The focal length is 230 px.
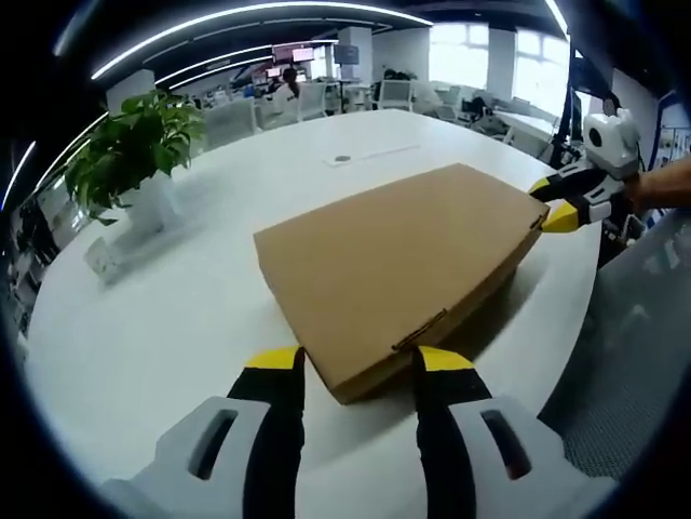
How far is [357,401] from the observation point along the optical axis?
0.17 m

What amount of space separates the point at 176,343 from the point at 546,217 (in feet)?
1.53

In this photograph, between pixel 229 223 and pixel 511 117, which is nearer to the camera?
pixel 229 223

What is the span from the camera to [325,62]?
4.65m

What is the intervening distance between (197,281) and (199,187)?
377 millimetres

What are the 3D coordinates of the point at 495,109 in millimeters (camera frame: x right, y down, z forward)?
(2796, -2812, 3310)

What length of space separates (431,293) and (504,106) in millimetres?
5182

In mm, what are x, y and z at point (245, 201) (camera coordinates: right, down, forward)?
(-225, -100, 425)

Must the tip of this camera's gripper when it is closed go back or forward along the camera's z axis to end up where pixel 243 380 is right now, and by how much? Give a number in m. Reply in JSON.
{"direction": "back", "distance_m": 0.050}

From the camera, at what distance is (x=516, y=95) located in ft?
9.95

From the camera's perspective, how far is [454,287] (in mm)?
137

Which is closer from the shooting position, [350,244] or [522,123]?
[350,244]

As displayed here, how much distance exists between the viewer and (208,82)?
12.957 feet

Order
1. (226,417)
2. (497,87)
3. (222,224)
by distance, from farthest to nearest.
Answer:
(497,87), (222,224), (226,417)

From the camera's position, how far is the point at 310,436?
0.487 ft

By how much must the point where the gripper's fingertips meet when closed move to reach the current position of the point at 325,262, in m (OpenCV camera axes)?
(-0.019, -0.042, 0.037)

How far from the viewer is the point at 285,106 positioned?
7.213 ft

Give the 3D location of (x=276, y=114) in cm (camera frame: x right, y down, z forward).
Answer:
(-97.2, -168.5, 235.9)

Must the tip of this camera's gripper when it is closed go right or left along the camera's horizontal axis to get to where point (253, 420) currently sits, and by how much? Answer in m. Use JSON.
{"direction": "left", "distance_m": 0.029}

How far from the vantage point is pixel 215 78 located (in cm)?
398.0

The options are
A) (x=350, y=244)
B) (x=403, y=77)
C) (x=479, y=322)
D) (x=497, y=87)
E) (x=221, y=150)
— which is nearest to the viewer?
(x=350, y=244)

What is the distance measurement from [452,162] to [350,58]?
3.76 m

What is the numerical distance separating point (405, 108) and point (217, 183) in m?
3.04

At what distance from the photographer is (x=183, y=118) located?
33.9 centimetres

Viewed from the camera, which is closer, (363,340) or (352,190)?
(363,340)

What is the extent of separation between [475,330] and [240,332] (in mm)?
261

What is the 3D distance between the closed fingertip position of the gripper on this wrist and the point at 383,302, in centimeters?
2.9
